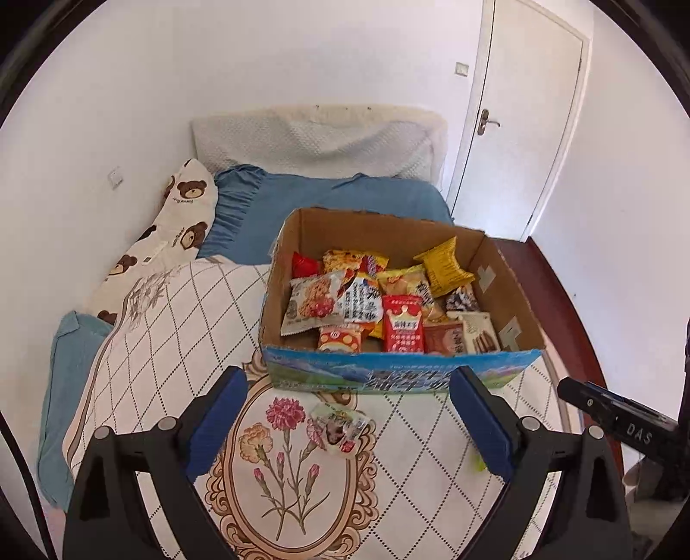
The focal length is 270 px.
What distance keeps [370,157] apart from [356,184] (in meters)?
0.209

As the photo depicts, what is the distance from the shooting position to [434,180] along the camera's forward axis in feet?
5.096

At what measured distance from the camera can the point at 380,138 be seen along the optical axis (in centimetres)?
133.9

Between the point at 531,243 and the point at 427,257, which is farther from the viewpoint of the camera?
the point at 531,243

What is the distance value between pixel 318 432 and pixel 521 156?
81.55 inches

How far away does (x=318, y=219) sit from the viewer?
405 millimetres

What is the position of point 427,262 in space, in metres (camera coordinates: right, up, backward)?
(0.128, 0.051, -0.417)

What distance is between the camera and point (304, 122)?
1.276 m

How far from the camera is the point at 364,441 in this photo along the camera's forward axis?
0.280m

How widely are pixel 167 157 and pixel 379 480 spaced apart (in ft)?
5.414

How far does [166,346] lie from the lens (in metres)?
0.336

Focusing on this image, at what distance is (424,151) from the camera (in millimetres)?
1387

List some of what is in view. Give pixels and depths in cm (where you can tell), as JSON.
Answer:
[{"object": "open cardboard box", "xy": [388, 377], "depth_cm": 27.1}, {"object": "yellow bag", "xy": [444, 267], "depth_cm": 39.7}, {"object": "bear-print pillow", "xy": [173, 224], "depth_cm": 101.4}, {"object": "red crown packet", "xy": [403, 330], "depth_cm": 35.6}, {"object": "blue sheet", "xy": [345, 194], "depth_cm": 134.4}, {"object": "small clear-wrapped snack", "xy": [341, 427]}]

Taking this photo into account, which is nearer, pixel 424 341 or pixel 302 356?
pixel 302 356

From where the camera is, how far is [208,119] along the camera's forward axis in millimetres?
1192

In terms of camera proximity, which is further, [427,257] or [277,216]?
[277,216]

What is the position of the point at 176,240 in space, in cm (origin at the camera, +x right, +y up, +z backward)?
(-78.1, 23.8, -98.7)

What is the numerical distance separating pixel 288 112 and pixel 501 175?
1507 millimetres
